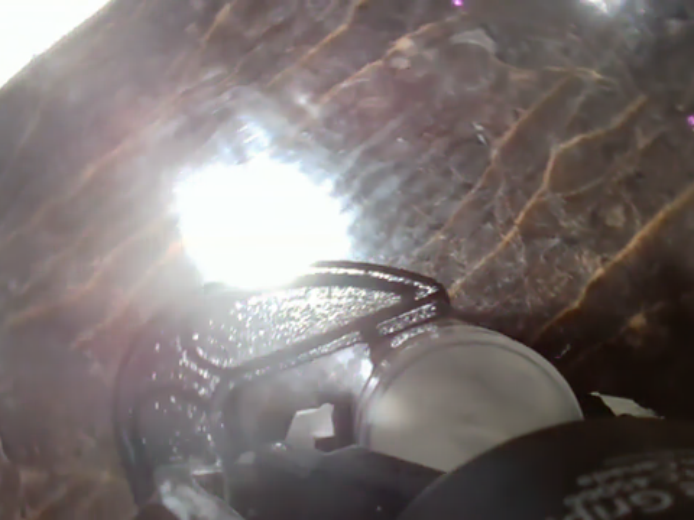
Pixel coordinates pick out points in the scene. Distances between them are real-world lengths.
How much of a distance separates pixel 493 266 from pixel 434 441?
9.2cm

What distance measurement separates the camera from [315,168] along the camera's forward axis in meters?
0.27

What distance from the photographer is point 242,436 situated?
0.831 ft

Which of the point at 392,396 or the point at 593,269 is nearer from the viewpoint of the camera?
the point at 392,396

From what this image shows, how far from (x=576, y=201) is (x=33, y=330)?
0.743 feet

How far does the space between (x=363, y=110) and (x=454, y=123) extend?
0.04 metres

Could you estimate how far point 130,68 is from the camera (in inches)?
10.57

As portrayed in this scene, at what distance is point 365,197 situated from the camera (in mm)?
268

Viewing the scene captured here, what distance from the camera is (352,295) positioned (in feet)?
0.82

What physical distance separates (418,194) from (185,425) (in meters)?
0.13

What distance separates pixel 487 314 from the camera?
0.27 metres

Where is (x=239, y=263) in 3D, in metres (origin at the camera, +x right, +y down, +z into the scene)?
(-0.044, 0.001, 0.266)

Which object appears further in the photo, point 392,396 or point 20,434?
point 20,434

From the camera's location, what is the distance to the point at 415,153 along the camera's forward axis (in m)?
0.27

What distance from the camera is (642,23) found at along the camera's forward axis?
0.892ft

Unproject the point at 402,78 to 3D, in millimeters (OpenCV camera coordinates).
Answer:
(23, -74, 270)

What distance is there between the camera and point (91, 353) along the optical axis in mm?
264

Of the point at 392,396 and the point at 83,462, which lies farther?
the point at 83,462

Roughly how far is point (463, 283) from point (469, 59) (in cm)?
9.2

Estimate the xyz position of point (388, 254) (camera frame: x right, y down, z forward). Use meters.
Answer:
(0.017, -0.002, 0.268)

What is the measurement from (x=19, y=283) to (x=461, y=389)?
0.18m
